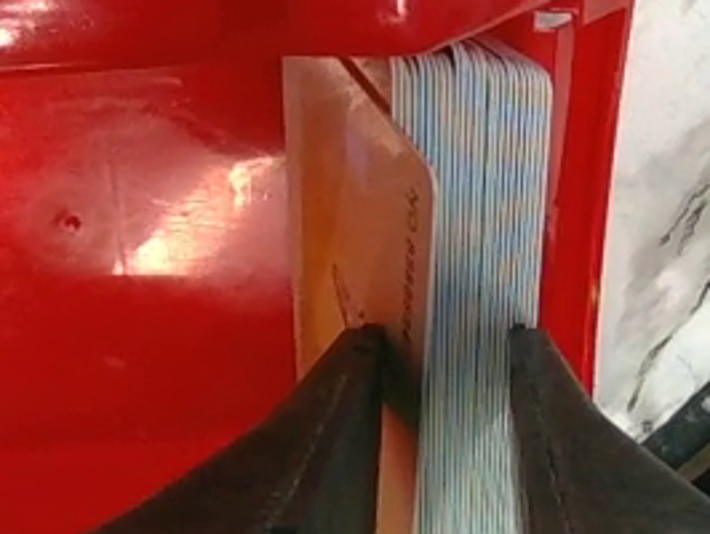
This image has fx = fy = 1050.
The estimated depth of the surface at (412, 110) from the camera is 5.1in.
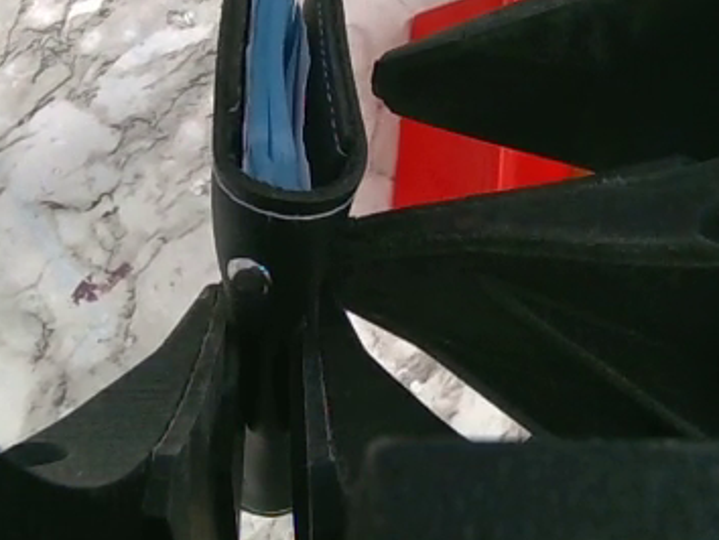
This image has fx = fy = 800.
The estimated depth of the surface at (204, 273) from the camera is 12.8in.
